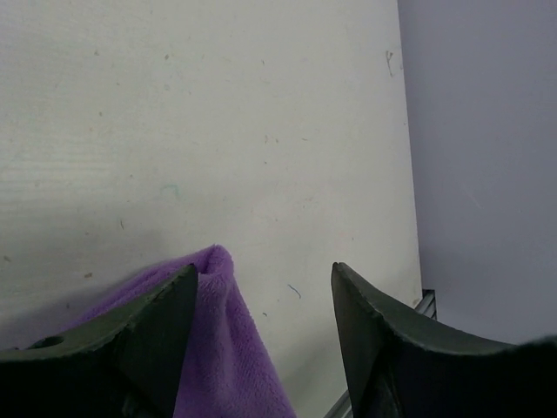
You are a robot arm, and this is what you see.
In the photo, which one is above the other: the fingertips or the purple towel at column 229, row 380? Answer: the fingertips
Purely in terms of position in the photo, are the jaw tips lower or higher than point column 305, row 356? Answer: higher
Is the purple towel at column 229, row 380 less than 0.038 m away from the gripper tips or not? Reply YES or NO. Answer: NO
